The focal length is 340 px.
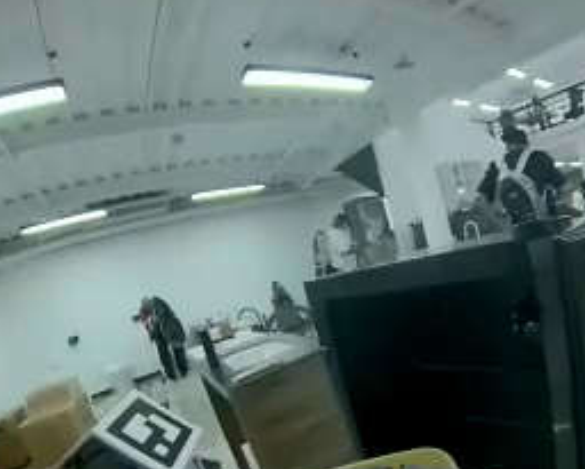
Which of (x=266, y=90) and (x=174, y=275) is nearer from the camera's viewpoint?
(x=266, y=90)

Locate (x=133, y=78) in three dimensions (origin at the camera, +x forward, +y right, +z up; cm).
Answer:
(287.8, -134.4, 128.9)

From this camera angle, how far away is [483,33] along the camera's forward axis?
104.21 inches

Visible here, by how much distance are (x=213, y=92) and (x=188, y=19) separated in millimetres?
1099

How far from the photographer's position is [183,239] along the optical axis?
5740mm

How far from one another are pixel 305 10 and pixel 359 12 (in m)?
0.439

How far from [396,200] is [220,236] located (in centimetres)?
286.8

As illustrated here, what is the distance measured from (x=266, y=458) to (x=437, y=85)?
4.197 metres

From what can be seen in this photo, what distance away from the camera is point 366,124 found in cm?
462.5

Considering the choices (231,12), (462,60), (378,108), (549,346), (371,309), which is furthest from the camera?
(378,108)

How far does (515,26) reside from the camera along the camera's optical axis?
9.040 feet

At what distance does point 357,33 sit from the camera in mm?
2839

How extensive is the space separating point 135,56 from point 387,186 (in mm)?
3436

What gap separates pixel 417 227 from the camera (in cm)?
443.4

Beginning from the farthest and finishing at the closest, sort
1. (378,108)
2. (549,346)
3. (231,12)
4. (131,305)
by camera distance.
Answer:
(131,305)
(378,108)
(231,12)
(549,346)

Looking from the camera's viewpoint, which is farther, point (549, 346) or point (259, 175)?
point (259, 175)

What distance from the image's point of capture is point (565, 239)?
0.621ft

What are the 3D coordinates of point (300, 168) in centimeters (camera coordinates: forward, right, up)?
(560.1, 10.8, 104.6)

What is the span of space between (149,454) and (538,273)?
0.305 metres

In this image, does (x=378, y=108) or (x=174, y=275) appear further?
(x=174, y=275)

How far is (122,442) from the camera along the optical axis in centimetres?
19.9

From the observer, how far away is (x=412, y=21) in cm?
271.3

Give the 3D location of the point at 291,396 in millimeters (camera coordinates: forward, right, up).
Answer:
(1218, -26, -598)
